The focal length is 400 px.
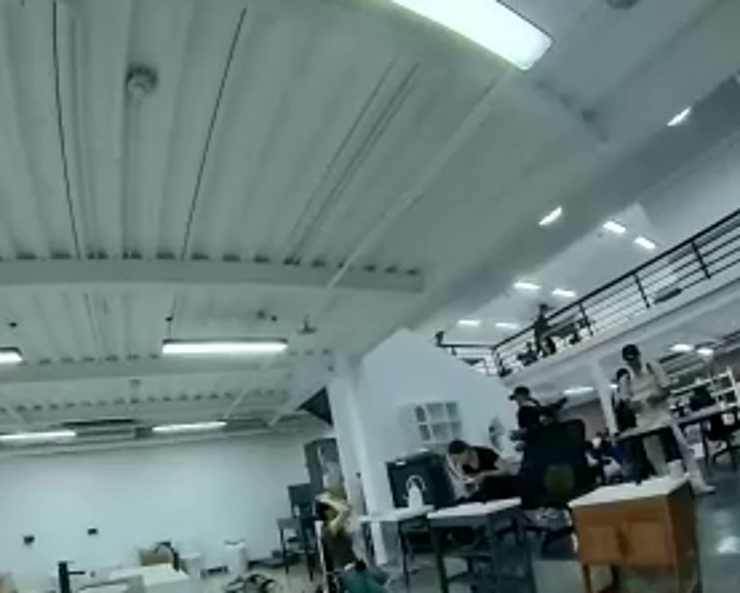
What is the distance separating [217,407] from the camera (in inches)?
202.86

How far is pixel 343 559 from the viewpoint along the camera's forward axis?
310.5cm

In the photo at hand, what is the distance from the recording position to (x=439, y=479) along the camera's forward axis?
4135 millimetres

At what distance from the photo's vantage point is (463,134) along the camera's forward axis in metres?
2.322

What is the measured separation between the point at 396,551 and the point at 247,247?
367.1cm

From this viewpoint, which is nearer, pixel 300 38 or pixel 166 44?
pixel 166 44

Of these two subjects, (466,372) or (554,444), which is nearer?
(554,444)

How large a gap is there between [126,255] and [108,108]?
3.921ft

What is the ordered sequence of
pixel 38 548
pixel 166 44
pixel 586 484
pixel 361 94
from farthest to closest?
pixel 38 548
pixel 586 484
pixel 361 94
pixel 166 44

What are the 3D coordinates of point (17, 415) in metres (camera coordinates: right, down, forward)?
(-4.658, 1.343, 3.909)

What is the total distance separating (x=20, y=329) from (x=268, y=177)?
269.7 cm

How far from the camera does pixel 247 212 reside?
261.0 cm

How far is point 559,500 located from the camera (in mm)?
2928

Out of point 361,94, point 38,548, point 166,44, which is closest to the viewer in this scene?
point 166,44

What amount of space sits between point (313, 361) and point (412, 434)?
1638 mm

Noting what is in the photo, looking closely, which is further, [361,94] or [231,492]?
[231,492]

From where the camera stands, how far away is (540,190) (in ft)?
9.443

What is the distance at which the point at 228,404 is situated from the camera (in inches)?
205.36

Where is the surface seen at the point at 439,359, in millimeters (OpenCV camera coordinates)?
(1028, 891, 5914)

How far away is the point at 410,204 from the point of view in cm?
282.9

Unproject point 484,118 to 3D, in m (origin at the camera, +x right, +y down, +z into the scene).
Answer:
(0.691, -1.063, 2.442)

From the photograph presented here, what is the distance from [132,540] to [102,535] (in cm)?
42.7

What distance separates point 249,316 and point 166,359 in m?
1.242
